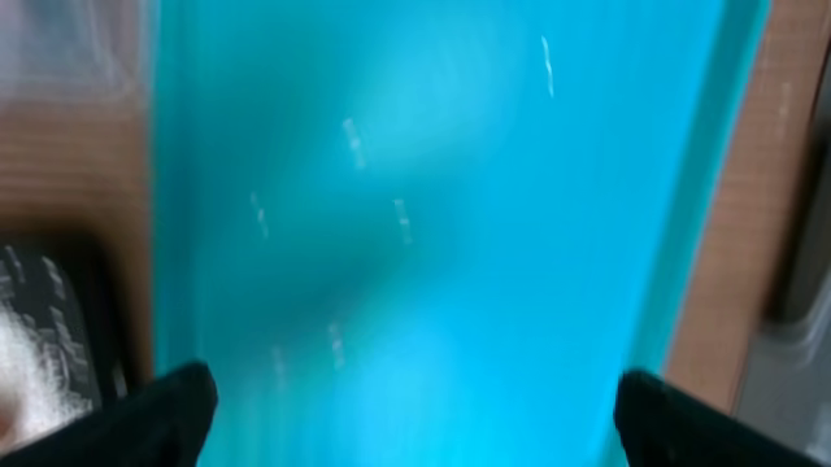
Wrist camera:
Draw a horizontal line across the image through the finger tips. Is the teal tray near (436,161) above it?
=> yes
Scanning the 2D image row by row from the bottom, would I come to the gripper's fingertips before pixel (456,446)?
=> no
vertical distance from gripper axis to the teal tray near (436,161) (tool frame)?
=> up 0.8 centimetres
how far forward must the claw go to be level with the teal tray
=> roughly 15.0 centimetres
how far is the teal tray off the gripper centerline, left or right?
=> right 1.1 centimetres
